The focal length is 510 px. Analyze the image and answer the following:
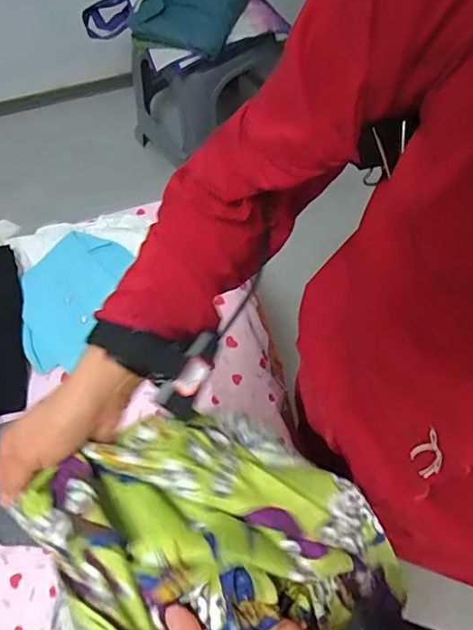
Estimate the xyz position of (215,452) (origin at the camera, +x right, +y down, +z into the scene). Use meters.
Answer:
(-0.016, 0.105, 0.399)

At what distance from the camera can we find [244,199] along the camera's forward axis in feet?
1.175

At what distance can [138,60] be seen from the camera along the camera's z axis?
1.324 meters

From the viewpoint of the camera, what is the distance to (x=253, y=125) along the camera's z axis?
345 mm

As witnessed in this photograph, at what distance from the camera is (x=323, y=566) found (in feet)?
1.237

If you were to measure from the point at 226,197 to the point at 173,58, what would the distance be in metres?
0.946

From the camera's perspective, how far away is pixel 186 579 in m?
0.326

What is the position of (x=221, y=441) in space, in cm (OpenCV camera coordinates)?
(-1.2, 10.1, 41.5)

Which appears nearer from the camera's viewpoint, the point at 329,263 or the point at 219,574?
the point at 219,574

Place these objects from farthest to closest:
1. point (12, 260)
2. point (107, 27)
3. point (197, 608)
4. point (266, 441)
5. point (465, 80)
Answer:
1. point (107, 27)
2. point (12, 260)
3. point (266, 441)
4. point (197, 608)
5. point (465, 80)

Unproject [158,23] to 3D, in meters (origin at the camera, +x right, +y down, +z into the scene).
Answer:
(-0.181, -0.673, 1.126)

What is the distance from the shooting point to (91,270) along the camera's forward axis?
0.886 m

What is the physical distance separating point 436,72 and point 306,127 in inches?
3.32

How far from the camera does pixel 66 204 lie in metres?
1.867

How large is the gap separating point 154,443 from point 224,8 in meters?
1.125

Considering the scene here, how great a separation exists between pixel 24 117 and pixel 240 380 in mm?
1286

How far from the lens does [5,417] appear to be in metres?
0.856

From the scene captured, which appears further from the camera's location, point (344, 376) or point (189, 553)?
point (344, 376)

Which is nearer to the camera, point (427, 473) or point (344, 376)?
point (427, 473)

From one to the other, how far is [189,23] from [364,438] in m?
1.094

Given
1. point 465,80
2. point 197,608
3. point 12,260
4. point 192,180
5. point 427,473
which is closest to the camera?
point 465,80

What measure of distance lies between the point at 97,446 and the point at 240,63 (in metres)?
1.075

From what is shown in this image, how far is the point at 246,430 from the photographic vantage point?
0.449 meters
